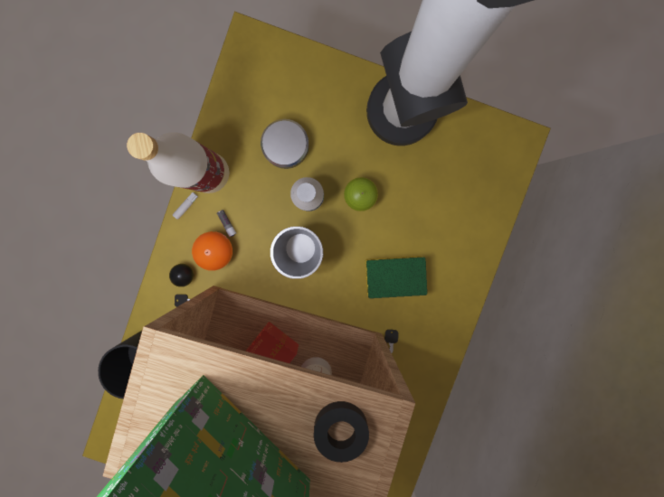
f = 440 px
Of the bottle located at 307,194 and the battery located at 226,223, the more remote from the camera is the battery.
The can located at 285,144 is at a depth of 77.7 cm.
In camera coordinates, the cup located at 297,252 has a depth of 82.1 cm.
The spot at pixel 635,121 is at a depth of 174.1 cm.
Between the spot at pixel 564,24 and the spot at pixel 141,454, the lens is nearest to the spot at pixel 141,454.
The spot at pixel 498,336 sits 100.3 cm from the camera.
The vector from the spot at pixel 564,24 to the battery located at 226,223 has a length of 164.8 cm.
Along the optical axis, the spot at pixel 114,341 is offset behind the spot at pixel 416,342 by 93.4 cm.
